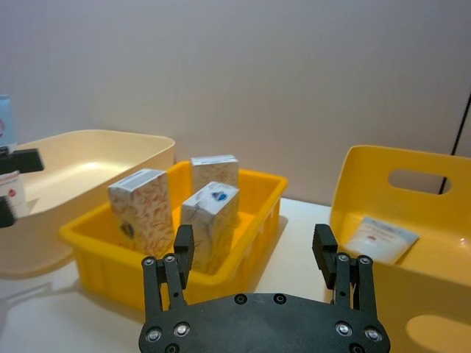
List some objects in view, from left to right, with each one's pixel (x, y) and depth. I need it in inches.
white packet: [12, 187], 15.9 in
cream plastic basin: [79, 166], 24.1 in
yellow plastic basket: [110, 270], 10.4 in
small patterned box: [140, 202], 12.0 in
small patterned box: [212, 212], 10.2 in
small patterned box: [222, 168], 15.0 in
white packet: [385, 243], 13.0 in
yellow bin with handle: [424, 298], 6.7 in

